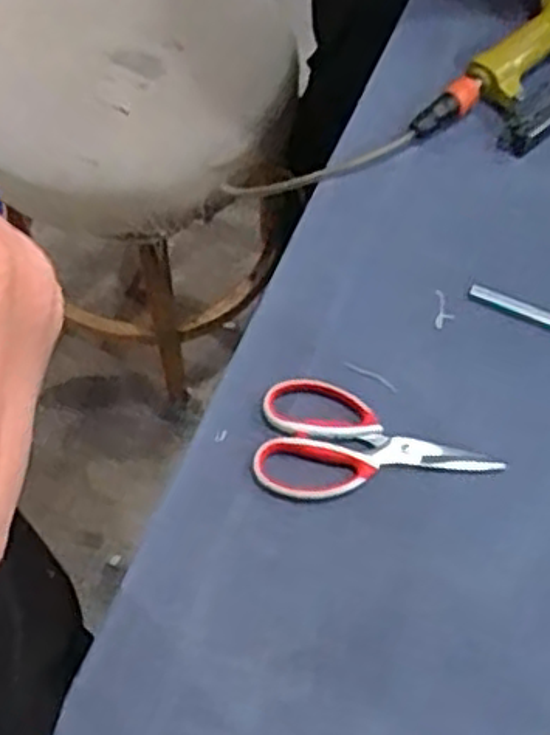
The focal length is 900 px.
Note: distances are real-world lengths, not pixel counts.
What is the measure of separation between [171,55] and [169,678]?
2.782 feet

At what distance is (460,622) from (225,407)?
0.247m

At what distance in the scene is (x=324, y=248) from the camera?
2.655ft

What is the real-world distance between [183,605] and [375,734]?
0.166 metres

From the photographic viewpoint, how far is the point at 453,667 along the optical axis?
62.3cm

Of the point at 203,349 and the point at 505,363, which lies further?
the point at 203,349

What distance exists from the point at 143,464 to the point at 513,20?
35.67 inches

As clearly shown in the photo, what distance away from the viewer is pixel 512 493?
69.0 cm

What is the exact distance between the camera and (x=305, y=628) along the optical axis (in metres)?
0.646

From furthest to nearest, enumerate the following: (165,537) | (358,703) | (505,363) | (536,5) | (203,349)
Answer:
(203,349), (536,5), (505,363), (165,537), (358,703)

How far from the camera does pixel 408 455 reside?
705mm

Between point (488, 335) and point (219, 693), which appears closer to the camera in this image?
point (219, 693)

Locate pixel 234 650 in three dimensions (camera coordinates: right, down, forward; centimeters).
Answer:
(-2.9, 20.7, 63.9)

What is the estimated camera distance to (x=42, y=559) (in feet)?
2.171

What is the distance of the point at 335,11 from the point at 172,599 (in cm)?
82.7

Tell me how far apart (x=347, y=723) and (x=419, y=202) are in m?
0.476

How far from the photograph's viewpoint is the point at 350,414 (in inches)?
28.50

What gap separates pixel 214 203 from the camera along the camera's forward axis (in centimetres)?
114.0

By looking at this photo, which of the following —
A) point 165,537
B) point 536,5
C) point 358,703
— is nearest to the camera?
point 358,703

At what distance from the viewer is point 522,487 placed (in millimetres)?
691

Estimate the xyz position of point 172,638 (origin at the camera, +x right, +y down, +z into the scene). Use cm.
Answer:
(-7.5, 19.8, 64.1)

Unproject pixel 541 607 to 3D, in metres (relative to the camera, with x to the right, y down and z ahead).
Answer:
(0.193, 0.174, 0.638)

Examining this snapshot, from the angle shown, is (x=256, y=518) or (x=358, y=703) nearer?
(x=358, y=703)
